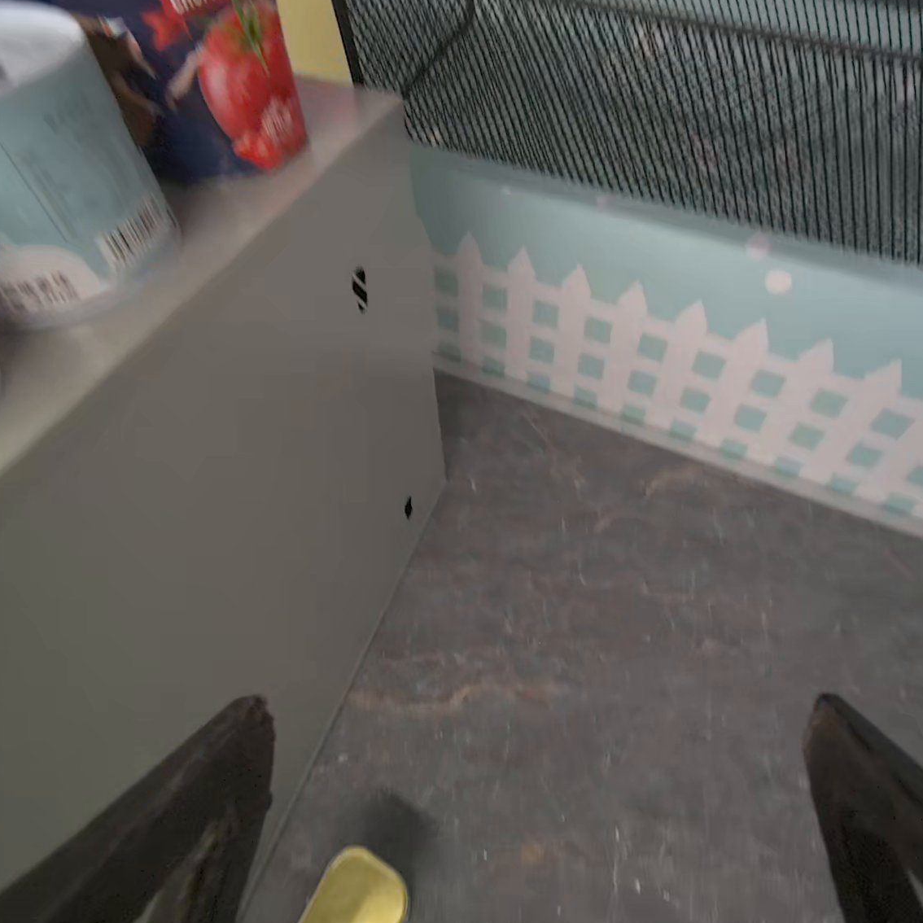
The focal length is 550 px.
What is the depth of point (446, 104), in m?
0.292
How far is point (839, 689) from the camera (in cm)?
47.0
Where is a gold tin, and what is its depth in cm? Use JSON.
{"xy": [356, 890], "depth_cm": 33.2}
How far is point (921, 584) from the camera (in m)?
0.535
